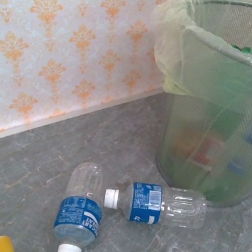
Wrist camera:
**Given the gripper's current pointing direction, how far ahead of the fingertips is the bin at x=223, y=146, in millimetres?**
275 millimetres

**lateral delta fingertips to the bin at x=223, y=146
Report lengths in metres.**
right: 0.124 metres

